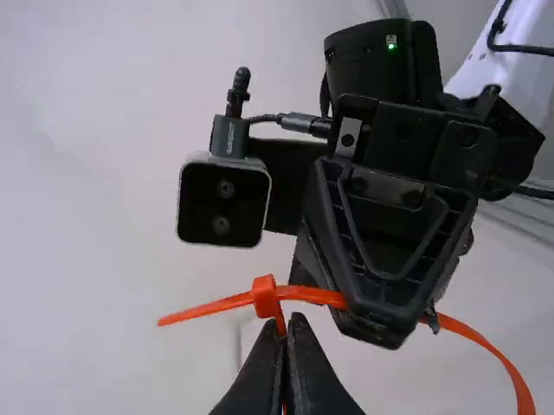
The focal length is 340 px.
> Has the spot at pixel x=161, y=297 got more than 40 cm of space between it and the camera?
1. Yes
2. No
1.
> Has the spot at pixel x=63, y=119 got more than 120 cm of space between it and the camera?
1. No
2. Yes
1.
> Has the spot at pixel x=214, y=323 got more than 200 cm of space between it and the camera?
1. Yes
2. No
2.
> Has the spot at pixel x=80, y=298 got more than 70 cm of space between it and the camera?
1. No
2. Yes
1.
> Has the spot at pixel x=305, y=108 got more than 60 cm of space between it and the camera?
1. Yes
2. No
1.
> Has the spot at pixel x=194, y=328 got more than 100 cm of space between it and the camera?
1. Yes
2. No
2.
